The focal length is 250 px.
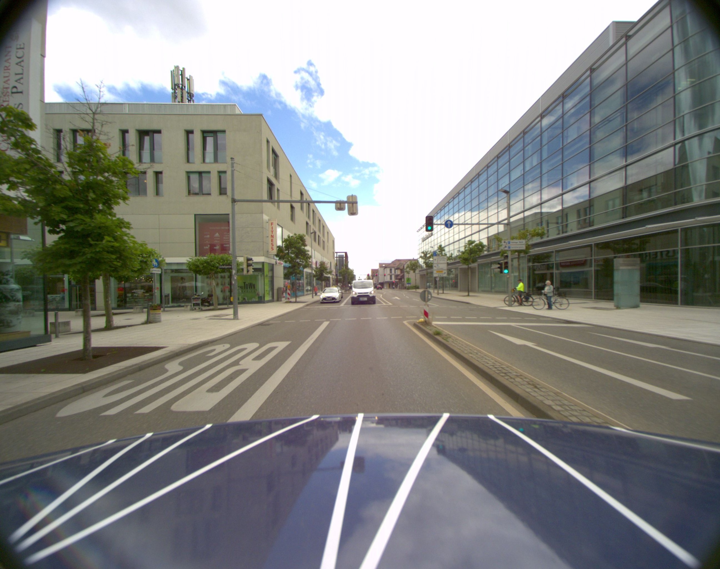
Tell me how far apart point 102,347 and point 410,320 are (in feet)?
33.8

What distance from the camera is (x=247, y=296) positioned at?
898 inches

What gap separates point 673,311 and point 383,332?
15.2m

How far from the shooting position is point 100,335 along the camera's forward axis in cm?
954

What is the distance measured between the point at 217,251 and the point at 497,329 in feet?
73.9

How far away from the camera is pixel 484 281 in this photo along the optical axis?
35.3 metres

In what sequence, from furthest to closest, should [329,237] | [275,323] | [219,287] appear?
[329,237] → [219,287] → [275,323]

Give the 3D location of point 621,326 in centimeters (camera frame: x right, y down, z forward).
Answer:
(984, 149, 957)

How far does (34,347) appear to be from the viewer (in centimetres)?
650

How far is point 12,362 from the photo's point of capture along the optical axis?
226 inches

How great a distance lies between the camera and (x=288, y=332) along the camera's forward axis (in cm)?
935

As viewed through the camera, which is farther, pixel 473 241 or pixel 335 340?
pixel 473 241

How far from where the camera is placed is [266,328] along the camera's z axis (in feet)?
35.2

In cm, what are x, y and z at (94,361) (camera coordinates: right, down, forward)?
(-610, 170, 577)

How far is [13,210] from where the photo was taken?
4.39 metres

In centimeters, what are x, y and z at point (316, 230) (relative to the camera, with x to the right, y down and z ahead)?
(-832, -1046, 4650)

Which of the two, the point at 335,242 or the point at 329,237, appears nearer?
the point at 329,237

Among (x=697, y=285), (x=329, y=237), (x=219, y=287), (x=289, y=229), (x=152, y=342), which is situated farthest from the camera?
(x=329, y=237)

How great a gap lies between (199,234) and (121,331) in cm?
1482

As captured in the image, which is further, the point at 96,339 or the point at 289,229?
the point at 289,229

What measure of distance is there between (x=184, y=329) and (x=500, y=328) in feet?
39.6

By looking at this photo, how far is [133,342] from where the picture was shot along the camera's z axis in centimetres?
768

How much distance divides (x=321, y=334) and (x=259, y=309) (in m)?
10.7
